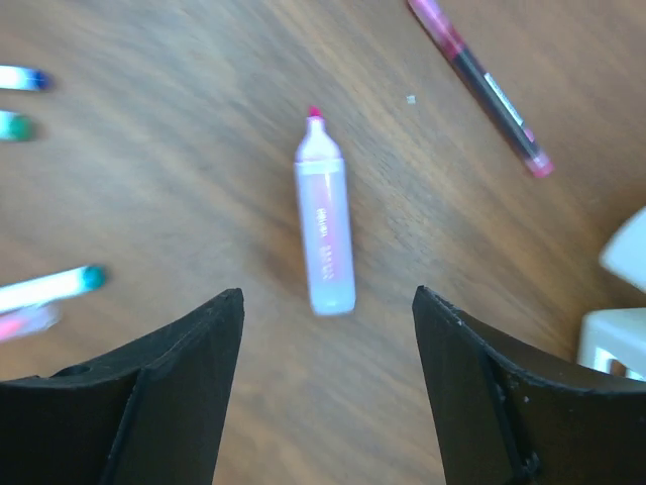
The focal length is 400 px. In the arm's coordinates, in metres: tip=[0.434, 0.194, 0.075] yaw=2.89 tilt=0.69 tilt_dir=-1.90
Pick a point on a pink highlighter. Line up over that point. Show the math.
Pink highlighter: pixel (319, 167)
Where the gripper would land: (322, 264)
Offset right in the picture: about -0.001 m
Offset up in the picture: about 0.048 m
Picture right, in the arm's axes = (cos(yaw), sin(yaw)) = (cos(2.89), sin(2.89)) = (-0.969, 0.249)
Picture up, in the arm's axes = (-sin(yaw), cos(yaw)) = (-0.249, -0.969)
Move = offset right * picture right + offset up * picture up = -0.001 * (-0.969, 0.249) + 0.048 * (-0.249, -0.969) = (-0.011, -0.047) m
Goal = tip + move = (0.434, 0.194) + (-0.011, -0.047) = (0.423, 0.147) m
Distance to move = sqrt((-0.011)^2 + (-0.047)^2) = 0.048 m
Lined up before moving (within 0.02 m)? 0.048 >= 0.02, so no
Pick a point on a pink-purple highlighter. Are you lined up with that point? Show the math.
Pink-purple highlighter: pixel (436, 22)
Where the gripper would land: (322, 264)
Offset right in the picture: about 0.056 m
Offset up in the picture: about 0.118 m
Picture right, in the arm's axes = (cos(yaw), sin(yaw)) = (cos(2.89), sin(2.89)) = (-0.969, 0.249)
Picture up, in the arm's axes = (-sin(yaw), cos(yaw)) = (-0.249, -0.969)
Move = offset right * picture right + offset up * picture up = 0.056 * (-0.969, 0.249) + 0.118 * (-0.249, -0.969) = (-0.084, -0.100) m
Goal = tip + move = (0.434, 0.194) + (-0.084, -0.100) = (0.350, 0.094) m
Distance to move = sqrt((-0.084)^2 + (-0.100)^2) = 0.131 m
Lined up (within 0.02 m)? 0.131 >= 0.02, so no
